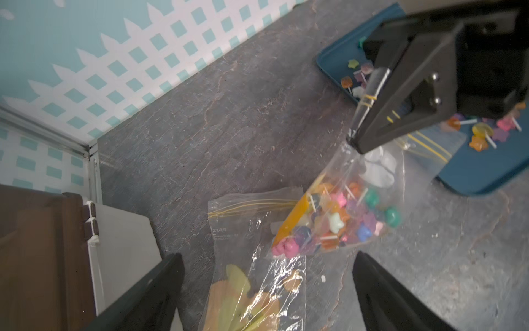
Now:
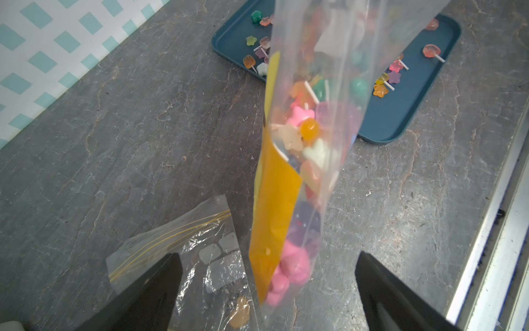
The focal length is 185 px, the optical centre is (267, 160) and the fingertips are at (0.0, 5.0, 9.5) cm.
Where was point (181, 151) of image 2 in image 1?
[271, 141]
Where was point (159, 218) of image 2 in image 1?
[246, 187]
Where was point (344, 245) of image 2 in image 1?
[396, 270]
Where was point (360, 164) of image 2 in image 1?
[433, 206]
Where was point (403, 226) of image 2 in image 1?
[465, 279]
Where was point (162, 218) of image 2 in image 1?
[247, 188]
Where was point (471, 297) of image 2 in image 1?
out of view
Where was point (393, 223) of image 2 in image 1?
[454, 271]
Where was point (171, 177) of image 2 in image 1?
[260, 159]
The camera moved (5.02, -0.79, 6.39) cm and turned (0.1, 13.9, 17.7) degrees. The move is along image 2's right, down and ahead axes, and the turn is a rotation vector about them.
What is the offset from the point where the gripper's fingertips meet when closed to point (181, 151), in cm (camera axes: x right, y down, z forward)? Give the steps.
In image 1: (271, 141)
Lens distortion: small
Without the rotation = (271, 141) rotated by (-0.1, -13.9, -17.7) degrees = (220, 148)
Shift in x = 220 - 181 = 39 px
Pixels from centre = 220 - 267 = -47 px
Depth = (focal length · move right - pixels from centre · move ahead) / shift = (185 · 5.02 - (-47) · 6.39) / 39 = (928.7 - (-300.33)) / 39 = 1229.03 / 39 = 31.5 cm
Right of the camera = (x - centre x) · depth / focal length = (181 - 267) · 31.5 / 185 = -14.6 cm
Down from the camera = (y - centre y) · depth / focal length = (151 - 160) · 31.5 / 185 = -1.5 cm
Offset = (right, down, depth) - fingertips = (-14.6, -1.5, 31.5) - (0.0, 5.0, 9.5) = (-14.6, -6.5, 22.0) cm
Is that point where the fingertips would close? no
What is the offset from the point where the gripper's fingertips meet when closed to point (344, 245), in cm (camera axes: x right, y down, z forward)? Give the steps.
In image 1: (396, 270)
Lens distortion: small, but non-square pixels can throw off triangulation
Depth ≈ 22.8 cm
Right of the camera ≈ 9.5 cm
Down from the camera ≈ 9.8 cm
Offset = (right, down, depth) - fingertips = (9.5, 9.8, 22.8) - (0.0, 5.0, 9.5) = (9.5, 4.8, 13.3) cm
Is that point where the fingertips would close? no
